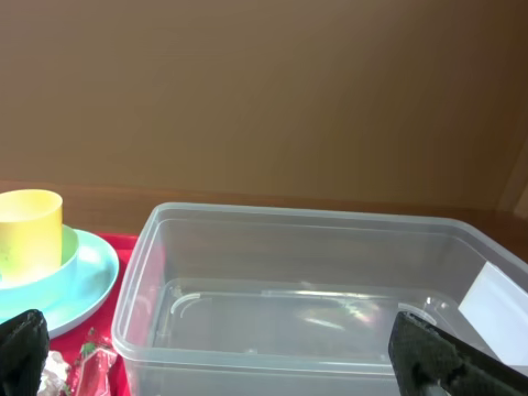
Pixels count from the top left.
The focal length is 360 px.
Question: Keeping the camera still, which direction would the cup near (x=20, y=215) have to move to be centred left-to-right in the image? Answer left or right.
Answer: right

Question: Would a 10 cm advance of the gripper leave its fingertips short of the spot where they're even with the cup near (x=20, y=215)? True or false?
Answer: True

